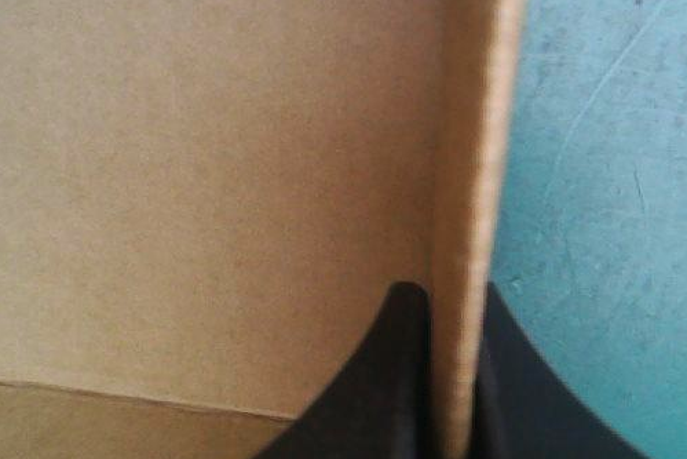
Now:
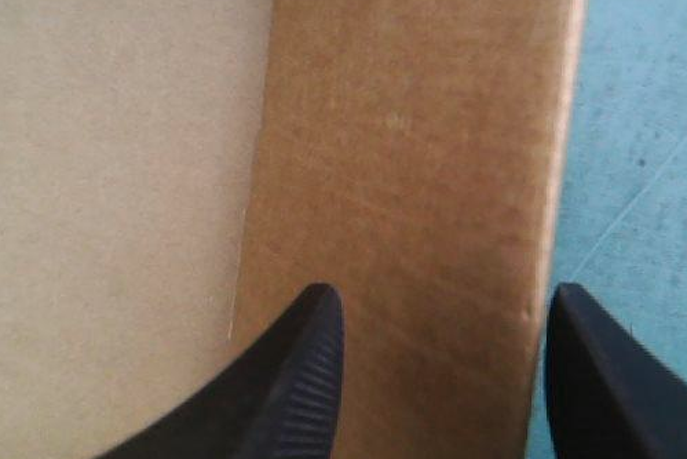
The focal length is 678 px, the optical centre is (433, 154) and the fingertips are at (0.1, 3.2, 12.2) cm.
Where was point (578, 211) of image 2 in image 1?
[575, 58]
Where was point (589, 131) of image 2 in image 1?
out of view
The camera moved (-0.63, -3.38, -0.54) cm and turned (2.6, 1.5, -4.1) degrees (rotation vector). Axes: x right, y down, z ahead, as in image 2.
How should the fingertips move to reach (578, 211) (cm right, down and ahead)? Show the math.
Same point in image 1: (575, 58)
Lens distortion: small
Corrected for the turn = (575, 58) rotated by (-2.6, -1.5, 4.1) degrees = (561, 99)
Shift in y = 99 − 211 = -112 px
Pixels from centre = 99 − 154 = -55 px
Depth = (focal length × move down − pixels from centre × move ahead) / shift = (678 × (-3.38) − (-55) × (-0.54)) / (-112) = (-2291.64 − 29.7) / (-112) = -2321.34 / (-112) = 20.7 cm
Right of the camera = (x − centre x) × depth / focal length = (578 − 433) × 20.7 / 678 = 4.4 cm
Down from the camera = (y − centre y) × depth / focal length = (211 − 154) × 20.7 / 678 = 1.7 cm
From the fingertips = (right, down, depth) − fingertips = (4.4, 1.7, 20.7) − (0.1, 3.2, 12.2) = (4.3, -1.5, 8.5) cm
Would the fingertips close on that exact spot? no
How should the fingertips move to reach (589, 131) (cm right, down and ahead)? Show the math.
Same point in image 1: out of view, so can't triangulate
Depth ≈ 20.8 cm
Right of the camera = (x − centre x) × depth / focal length = (589 − 433) × 20.8 / 678 = 4.8 cm
Down from the camera = (y − centre y) × depth / focal length = (131 − 154) × 20.8 / 678 = -0.7 cm
From the fingertips = (right, down, depth) − fingertips = (4.8, -0.7, 20.8) − (0.1, 3.2, 12.2) = (4.7, -3.9, 8.6) cm
Would the fingertips close on that exact spot? no
